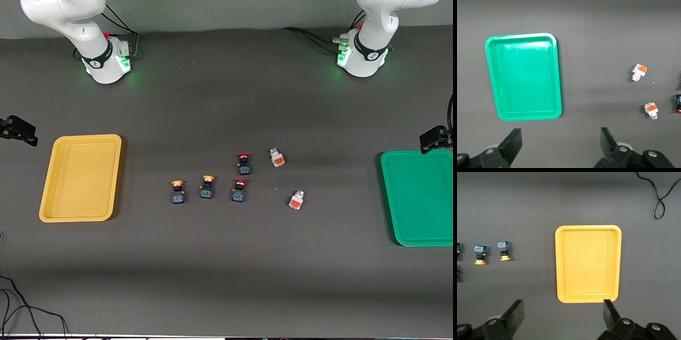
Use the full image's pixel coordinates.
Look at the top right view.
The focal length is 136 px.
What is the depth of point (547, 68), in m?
0.532
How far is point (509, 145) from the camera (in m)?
0.122
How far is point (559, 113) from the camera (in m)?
0.543
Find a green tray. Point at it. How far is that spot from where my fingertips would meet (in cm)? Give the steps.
Where the fingertips would meet: at (561, 136), depth ≈ 16.4 cm
Green tray: at (557, 75), depth ≈ 50.9 cm
Ahead = object depth − fingertip depth = 50.9 − 16.4 = 34.5 cm
Right of the fingertips ≈ -3.8 cm
Down from the fingertips ≈ -9.9 cm
Distance = √(ahead² + right² + down²) = √(34.5² + (-3.8)² + (-9.9)²) = 36.1 cm
